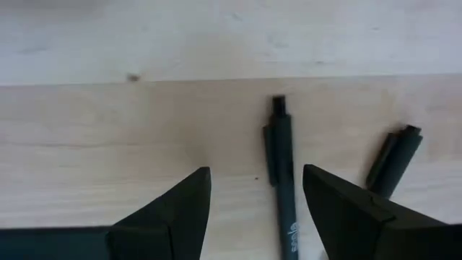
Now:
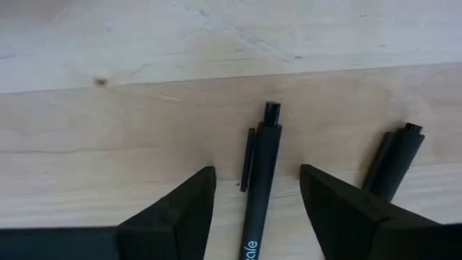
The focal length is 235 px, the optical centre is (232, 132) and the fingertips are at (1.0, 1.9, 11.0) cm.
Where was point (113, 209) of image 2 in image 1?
[129, 203]
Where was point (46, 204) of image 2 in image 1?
[66, 197]
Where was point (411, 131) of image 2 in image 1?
[410, 133]
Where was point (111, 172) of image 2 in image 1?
[131, 166]
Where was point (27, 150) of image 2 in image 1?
[53, 143]
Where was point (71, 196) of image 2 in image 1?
[91, 190]
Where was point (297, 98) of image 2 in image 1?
[312, 101]
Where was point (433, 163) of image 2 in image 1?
[431, 162]
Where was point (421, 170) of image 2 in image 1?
[420, 169]
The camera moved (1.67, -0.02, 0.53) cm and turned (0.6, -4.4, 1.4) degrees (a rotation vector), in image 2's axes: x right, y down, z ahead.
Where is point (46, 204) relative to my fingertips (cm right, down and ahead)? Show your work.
Match in image 1: (66, 197)
Lens distortion: small
Without the rotation = (66, 197) rotated by (-0.6, 4.4, -1.4) degrees = (93, 200)
Disparity in x = 93 - 46 = 47 px
Pixels from centre = 93 - 232 = -139 px
Depth = (focal length * move right - pixels from centre * move ahead) / disparity = (235 * 1.67 - (-139) * 0.53) / 47 = (392.45 - (-73.67)) / 47 = 466.12 / 47 = 9.9 cm
Right of the camera ~ -8.0 cm
Down from the camera ~ 3.1 cm
From the fingertips = (right, down, depth) - fingertips = (-8.0, 3.1, 9.9) - (1.0, 1.9, 11.0) = (-9.0, 1.2, -1.1) cm
Between the fingers? no
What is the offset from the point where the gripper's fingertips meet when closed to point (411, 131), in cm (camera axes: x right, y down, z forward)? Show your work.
Match in image 1: (410, 133)
Lens distortion: small
Without the rotation = (410, 133) rotated by (-0.6, 4.4, -1.4) degrees = (440, 131)
Disparity in x = 440 - 411 = 29 px
Pixels from centre = 440 - 232 = 208 px
Depth = (focal length * move right - pixels from centre * move ahead) / disparity = (235 * 1.67 - 208 * 0.53) / 29 = (392.45 - 110.24) / 29 = 282.21 / 29 = 9.7 cm
Right of the camera = (x - centre x) * depth / focal length = (411 - 232) * 9.7 / 235 = 7.4 cm
Down from the camera = (y - centre y) * depth / focal length = (131 - 132) * 9.7 / 235 = 0.0 cm
From the fingertips = (right, down, depth) - fingertips = (7.4, 0.0, 9.7) - (1.0, 1.9, 11.0) = (6.4, -1.9, -1.3) cm
Between the fingers? no
